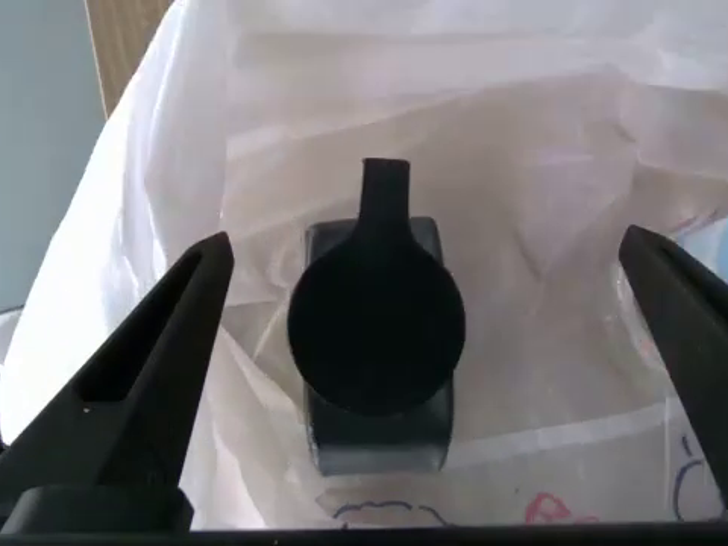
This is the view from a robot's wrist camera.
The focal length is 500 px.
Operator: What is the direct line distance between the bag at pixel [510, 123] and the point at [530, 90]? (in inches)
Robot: 0.6
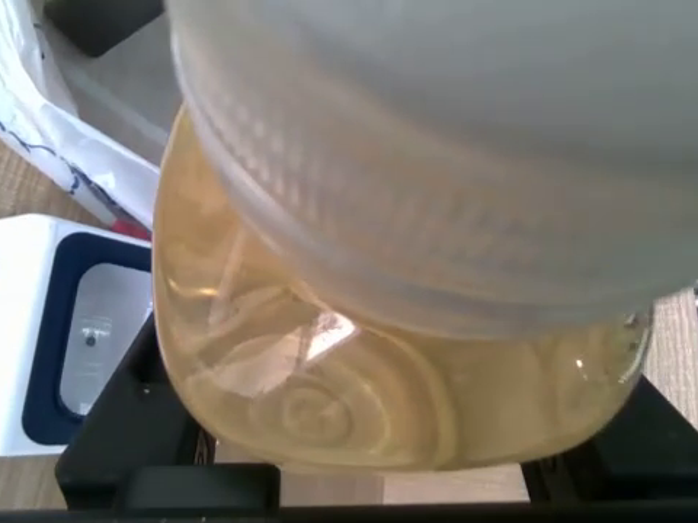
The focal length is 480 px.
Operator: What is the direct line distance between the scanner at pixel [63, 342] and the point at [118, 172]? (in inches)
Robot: 3.1
